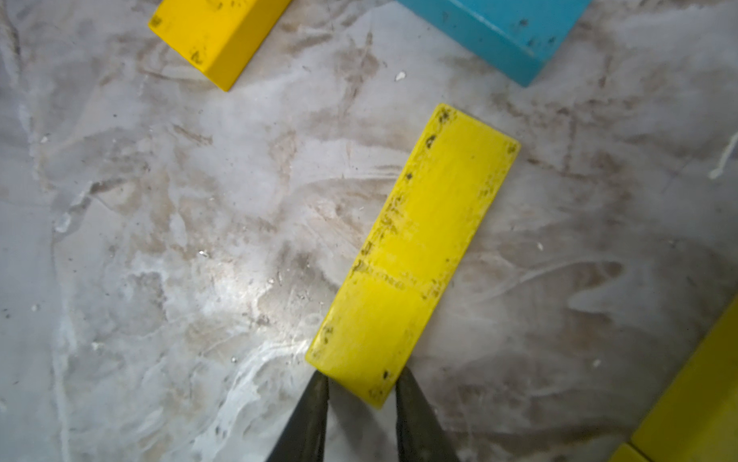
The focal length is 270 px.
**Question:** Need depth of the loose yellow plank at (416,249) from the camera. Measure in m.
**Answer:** Looks like 0.088 meters.

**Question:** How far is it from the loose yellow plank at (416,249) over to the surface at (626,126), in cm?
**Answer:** Approximately 8.3 centimeters.

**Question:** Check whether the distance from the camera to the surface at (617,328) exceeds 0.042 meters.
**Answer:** Yes

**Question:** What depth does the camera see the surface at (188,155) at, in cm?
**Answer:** About 10.8 centimeters from the camera.

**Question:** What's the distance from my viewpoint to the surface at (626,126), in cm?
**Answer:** 9.4 centimeters, roughly.

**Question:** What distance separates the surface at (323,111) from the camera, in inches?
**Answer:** Looks like 4.1 inches.

